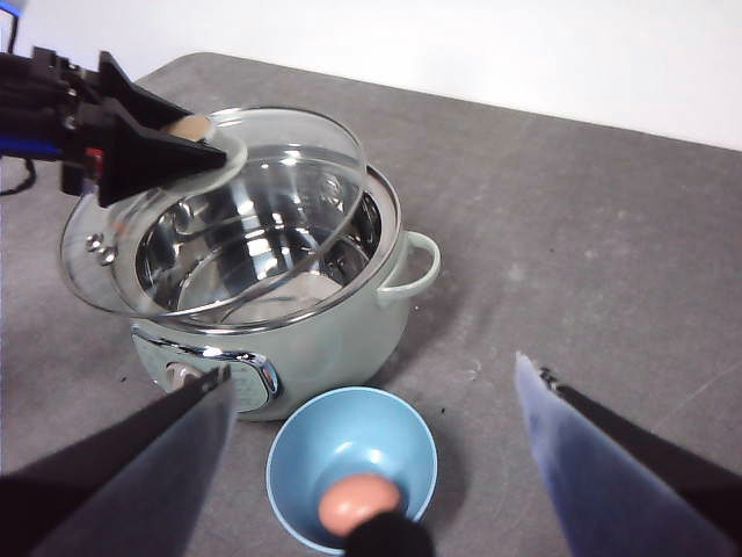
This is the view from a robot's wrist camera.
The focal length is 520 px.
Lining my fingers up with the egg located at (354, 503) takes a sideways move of 2 centimetres left.
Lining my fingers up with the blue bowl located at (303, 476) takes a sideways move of 6 centimetres left.
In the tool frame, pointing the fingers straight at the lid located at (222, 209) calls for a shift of 15 centimetres left and 5 centimetres down.
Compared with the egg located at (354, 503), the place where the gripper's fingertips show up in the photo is higher.
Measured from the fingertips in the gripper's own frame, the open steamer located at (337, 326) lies 3 centimetres left, 10 centimetres down and 23 centimetres forward.
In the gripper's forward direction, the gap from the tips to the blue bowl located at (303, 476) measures 20 centimetres.
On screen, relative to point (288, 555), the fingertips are higher.
